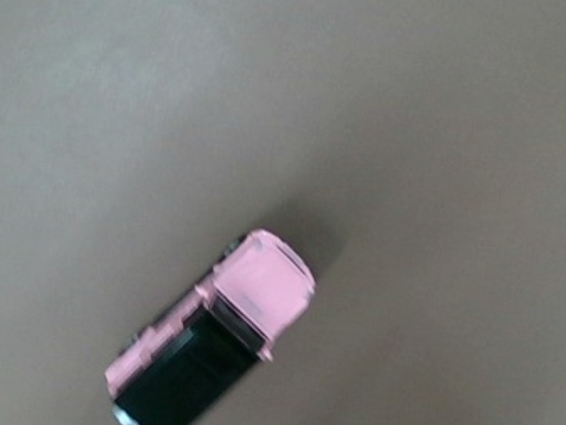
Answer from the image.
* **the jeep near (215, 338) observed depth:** 33.4 centimeters
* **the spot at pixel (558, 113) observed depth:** 39.8 centimeters
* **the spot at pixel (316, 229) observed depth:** 38.7 centimeters
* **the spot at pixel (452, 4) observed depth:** 38.0 centimeters
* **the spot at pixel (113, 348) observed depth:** 37.8 centimeters
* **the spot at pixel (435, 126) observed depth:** 38.8 centimeters
